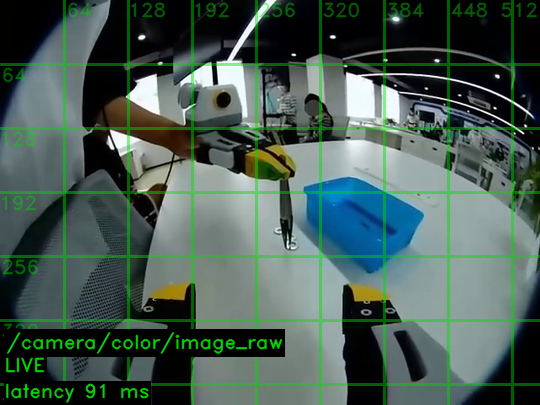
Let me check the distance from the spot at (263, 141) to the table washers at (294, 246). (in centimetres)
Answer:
14.7
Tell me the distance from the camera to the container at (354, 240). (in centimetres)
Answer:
20.1
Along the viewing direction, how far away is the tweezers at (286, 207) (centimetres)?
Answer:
20.1
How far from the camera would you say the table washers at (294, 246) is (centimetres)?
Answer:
24.1
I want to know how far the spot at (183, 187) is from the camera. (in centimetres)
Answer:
46.5
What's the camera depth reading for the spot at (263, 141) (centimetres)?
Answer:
21.3
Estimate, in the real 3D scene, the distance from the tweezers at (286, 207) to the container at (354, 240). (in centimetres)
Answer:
9.5
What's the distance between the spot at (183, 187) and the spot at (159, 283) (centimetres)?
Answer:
33.8
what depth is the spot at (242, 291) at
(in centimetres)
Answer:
18.0
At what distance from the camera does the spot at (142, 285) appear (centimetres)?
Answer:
20.7
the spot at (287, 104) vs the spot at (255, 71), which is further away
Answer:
spot at (255, 71)
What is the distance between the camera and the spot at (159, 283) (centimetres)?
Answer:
18.2
